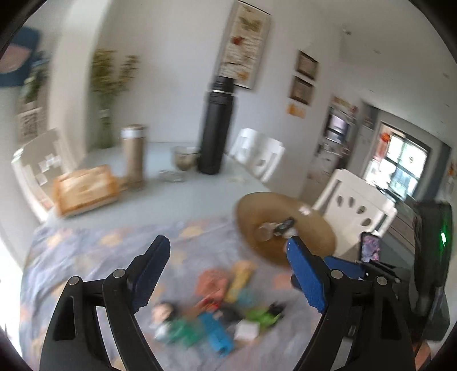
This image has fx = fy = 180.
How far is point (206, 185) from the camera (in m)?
0.621
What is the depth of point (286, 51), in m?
0.930
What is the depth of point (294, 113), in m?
1.270
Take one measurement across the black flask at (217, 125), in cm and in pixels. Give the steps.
Actual size: about 9.2 cm
Edges: (204, 123), (229, 127)
Size in pixels = sqrt((229 - 204)^2 + (127 - 123)^2) = 25 px
